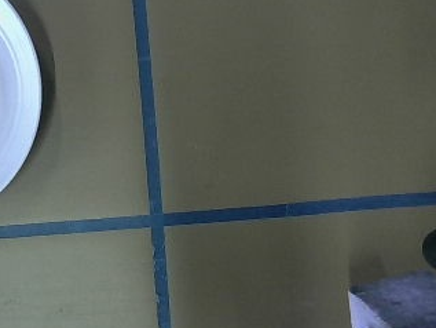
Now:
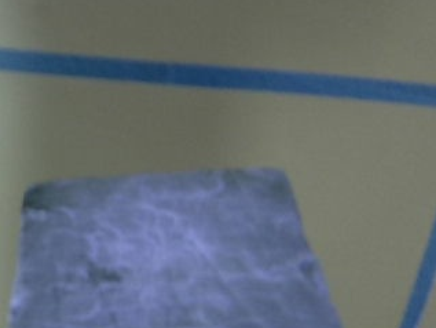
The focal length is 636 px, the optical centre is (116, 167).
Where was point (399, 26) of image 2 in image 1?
[413, 160]
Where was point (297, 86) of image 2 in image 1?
[363, 204]
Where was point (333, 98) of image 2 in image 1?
[387, 208]
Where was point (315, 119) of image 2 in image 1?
[379, 223]
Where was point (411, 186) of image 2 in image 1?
out of view
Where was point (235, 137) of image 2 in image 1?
[333, 242]
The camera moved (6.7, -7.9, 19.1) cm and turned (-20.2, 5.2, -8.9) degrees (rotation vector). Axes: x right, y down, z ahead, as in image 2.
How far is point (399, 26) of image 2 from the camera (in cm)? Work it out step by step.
Same point in image 1: (413, 160)
Lens distortion: small
Corrected for the turn = (413, 160) rotated by (20.2, -5.2, 8.9) degrees = (374, -25)
Parallax in y = -25 − 26 = -51 px
Pixels from centre = -25 − 167 = -192 px
Depth = (focal length × move down − pixels from centre × move ahead) ÷ parallax = (636 × (-7.9) − (-192) × 19.1) ÷ (-51) = (-5024.4 − (-3667.2)) ÷ (-51) = -1357.2 ÷ (-51) = 26.6 cm
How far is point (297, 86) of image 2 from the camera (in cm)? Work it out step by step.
Same point in image 1: (363, 204)
Lens distortion: small
Corrected for the turn = (363, 204) rotated by (20.2, -5.2, 8.9) degrees = (314, 12)
Parallax in y = 12 − 86 = -74 px
Pixels from centre = 12 − 167 = -155 px
Depth = (focal length × move down − pixels from centre × move ahead) ÷ parallax = (636 × (-7.9) − (-155) × 19.1) ÷ (-74) = (-5024.4 − (-2960.5)) ÷ (-74) = -2063.9 ÷ (-74) = 27.9 cm
